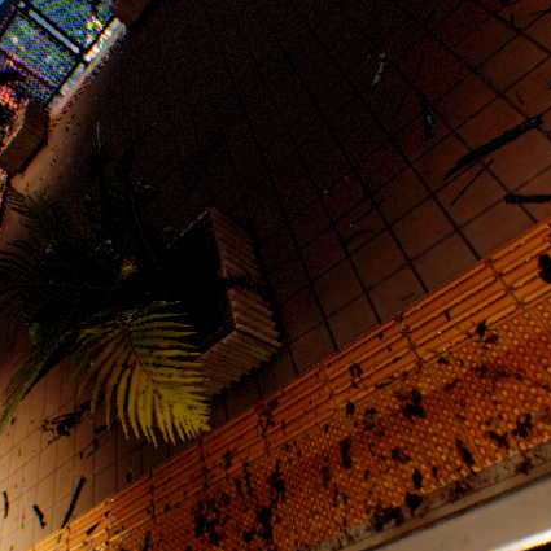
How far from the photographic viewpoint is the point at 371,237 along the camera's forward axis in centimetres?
245

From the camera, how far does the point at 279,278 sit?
2.81 metres

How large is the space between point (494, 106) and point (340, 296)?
132 cm

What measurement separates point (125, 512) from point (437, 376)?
2359mm

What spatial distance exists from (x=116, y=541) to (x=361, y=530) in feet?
6.22

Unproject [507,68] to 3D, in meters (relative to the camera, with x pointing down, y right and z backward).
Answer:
(-1.13, 1.29, -2.34)

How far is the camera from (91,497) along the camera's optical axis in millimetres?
3134

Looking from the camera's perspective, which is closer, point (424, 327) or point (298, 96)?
point (424, 327)

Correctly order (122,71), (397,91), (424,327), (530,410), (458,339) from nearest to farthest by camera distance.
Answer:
1. (530,410)
2. (458,339)
3. (424,327)
4. (397,91)
5. (122,71)

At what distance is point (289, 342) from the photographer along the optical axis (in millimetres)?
2506

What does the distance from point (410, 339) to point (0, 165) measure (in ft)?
29.5

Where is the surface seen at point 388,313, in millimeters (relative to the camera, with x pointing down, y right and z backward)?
(208, 606, -2150)

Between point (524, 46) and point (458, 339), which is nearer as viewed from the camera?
point (458, 339)

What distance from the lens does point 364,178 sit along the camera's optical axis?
2693 millimetres

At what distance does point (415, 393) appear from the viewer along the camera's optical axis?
1853 millimetres

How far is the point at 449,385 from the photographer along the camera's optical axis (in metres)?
1.77

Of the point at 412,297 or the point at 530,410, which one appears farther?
the point at 412,297

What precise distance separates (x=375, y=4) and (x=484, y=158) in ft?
6.41

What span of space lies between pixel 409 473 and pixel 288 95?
3131 mm

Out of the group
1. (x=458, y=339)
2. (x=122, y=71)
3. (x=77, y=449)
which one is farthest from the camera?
(x=122, y=71)

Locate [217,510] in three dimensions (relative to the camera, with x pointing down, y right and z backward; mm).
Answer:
(1370, -333, -2303)

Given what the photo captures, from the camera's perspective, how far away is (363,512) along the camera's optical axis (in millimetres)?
1762

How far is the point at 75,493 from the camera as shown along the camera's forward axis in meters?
3.29
